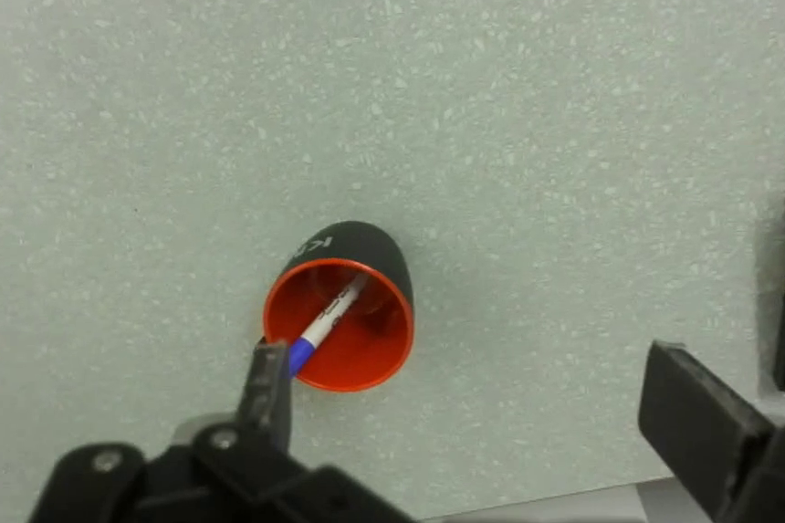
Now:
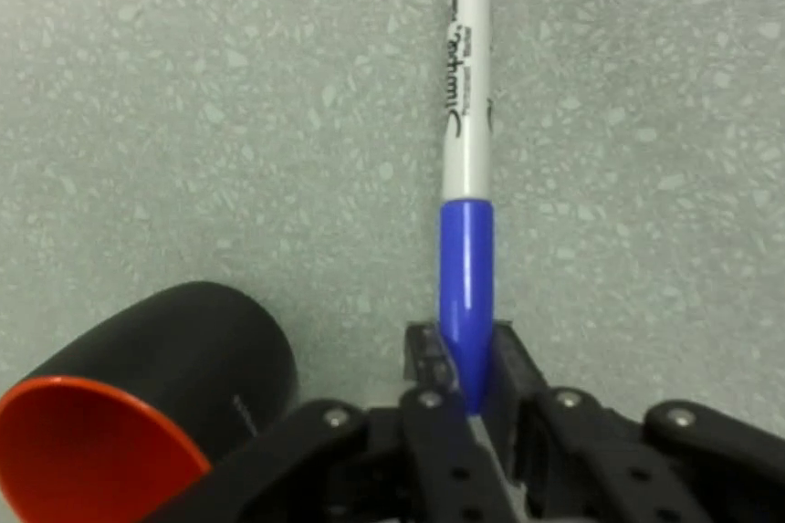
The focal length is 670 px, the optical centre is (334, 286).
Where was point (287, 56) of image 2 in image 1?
[431, 88]
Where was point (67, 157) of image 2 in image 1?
[267, 116]
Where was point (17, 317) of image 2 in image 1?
[186, 212]
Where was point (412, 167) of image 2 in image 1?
[483, 160]
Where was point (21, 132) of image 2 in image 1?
[240, 95]
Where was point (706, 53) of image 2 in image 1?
[638, 132]
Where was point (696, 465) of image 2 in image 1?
on the gripper
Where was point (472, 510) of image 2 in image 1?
on the gripper
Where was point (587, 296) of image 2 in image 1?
[557, 243]
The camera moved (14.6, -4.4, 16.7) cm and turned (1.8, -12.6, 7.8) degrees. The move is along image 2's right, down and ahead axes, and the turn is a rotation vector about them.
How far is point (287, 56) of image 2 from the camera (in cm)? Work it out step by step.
Match in image 1: (431, 88)
Lens distortion: small
Without the rotation = (431, 88) rotated by (-1.8, 12.6, -7.8) degrees = (558, 79)
Disparity in x = 558 − 287 = 271 px
Pixels from centre = 558 − 334 = 224 px
Depth = (focal length × move right − pixels from centre × move ahead) ÷ disparity = (670 × 14.6 − 224 × 16.7) ÷ 271 = (9782 − 3740.8) ÷ 271 = 6041.2 ÷ 271 = 22.3 cm
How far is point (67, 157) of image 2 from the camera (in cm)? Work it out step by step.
Match in image 1: (267, 116)
Lens distortion: small
Without the rotation = (267, 116) rotated by (-1.8, 12.6, -7.8) degrees = (394, 139)
Disparity in x = 394 − 67 = 327 px
Pixels from centre = 394 − 334 = 60 px
Depth = (focal length × move right − pixels from centre × move ahead) ÷ disparity = (670 × 14.6 − 60 × 16.7) ÷ 327 = (9782 − 1002) ÷ 327 = 8780 ÷ 327 = 26.9 cm
